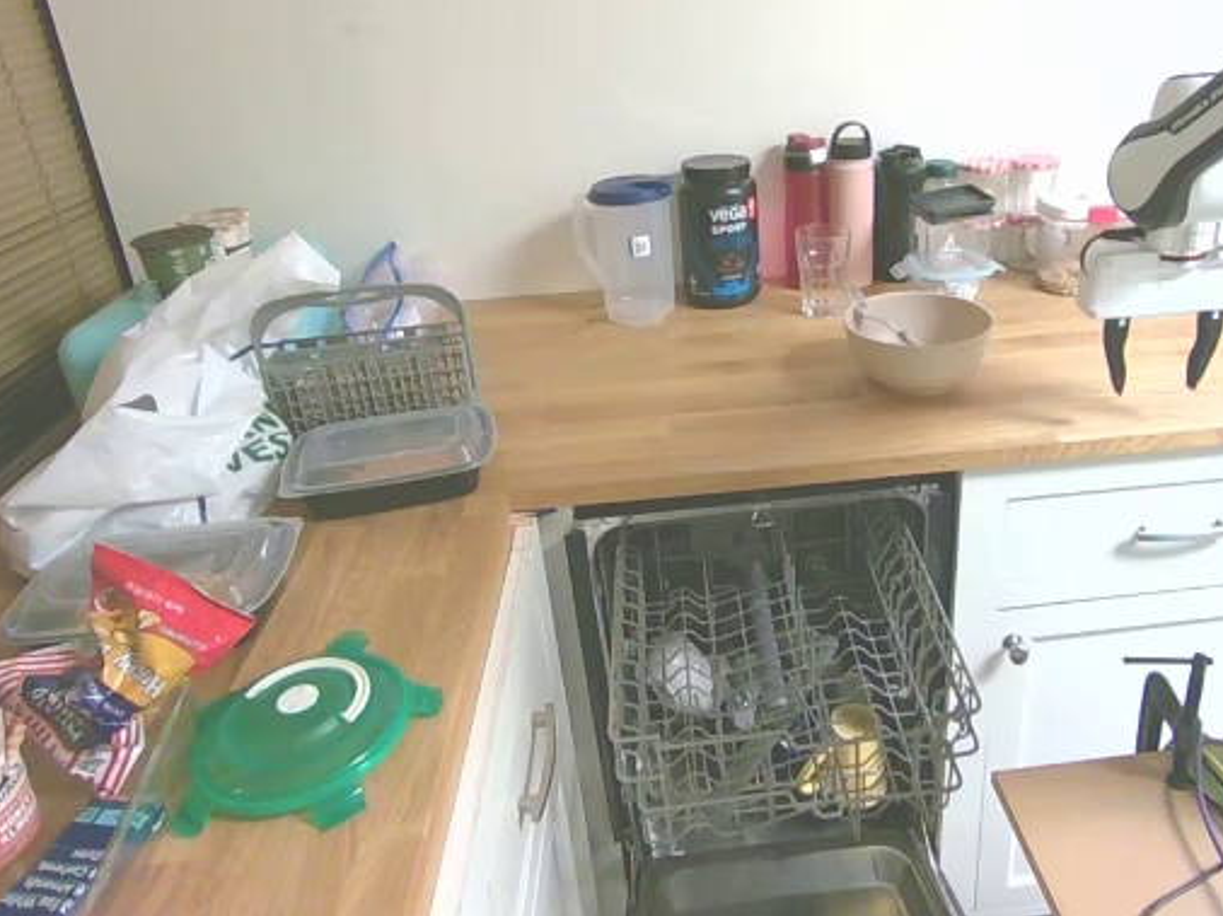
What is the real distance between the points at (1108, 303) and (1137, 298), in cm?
3.2
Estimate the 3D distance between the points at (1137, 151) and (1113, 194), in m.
0.050
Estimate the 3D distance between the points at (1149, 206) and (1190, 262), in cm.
17.3
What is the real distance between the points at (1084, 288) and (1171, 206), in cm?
18.6
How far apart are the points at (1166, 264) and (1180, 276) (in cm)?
3.0
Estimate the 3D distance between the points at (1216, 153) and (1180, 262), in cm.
22.8
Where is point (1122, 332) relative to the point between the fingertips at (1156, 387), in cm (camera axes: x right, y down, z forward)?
-5.6, -6.3, -4.1
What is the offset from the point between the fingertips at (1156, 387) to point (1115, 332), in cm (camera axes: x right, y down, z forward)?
-6.4, -6.3, -4.2
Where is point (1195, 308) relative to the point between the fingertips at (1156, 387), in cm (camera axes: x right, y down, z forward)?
1.8, -8.9, -5.2
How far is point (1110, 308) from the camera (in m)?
1.038
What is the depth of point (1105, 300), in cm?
103.5
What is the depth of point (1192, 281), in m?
1.035
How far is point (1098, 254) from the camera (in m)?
1.027
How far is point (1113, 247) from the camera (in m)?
1.029
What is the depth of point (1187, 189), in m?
0.856
